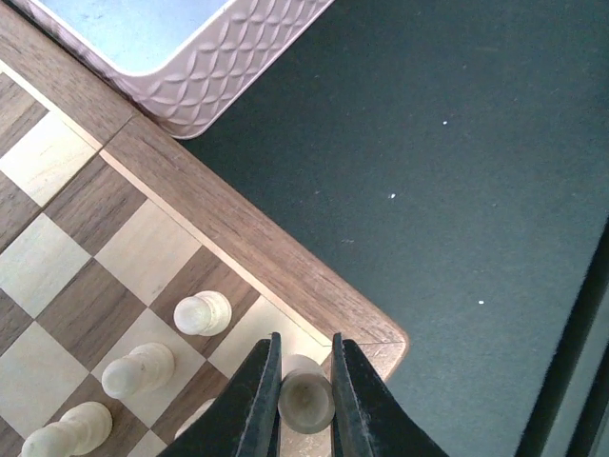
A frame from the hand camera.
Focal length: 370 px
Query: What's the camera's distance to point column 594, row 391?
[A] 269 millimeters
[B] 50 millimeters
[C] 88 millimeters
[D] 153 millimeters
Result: D
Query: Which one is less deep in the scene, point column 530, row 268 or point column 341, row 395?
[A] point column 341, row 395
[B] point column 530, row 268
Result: A
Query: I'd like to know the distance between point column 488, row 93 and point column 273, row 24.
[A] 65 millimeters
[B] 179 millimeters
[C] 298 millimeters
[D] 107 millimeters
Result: D
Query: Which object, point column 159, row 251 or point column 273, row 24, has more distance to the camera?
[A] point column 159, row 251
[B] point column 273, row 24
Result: B
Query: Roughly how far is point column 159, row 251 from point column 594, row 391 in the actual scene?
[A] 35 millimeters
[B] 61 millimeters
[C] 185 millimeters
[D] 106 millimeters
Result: C
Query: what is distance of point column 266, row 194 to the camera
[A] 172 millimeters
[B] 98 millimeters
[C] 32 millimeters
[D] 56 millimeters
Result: A
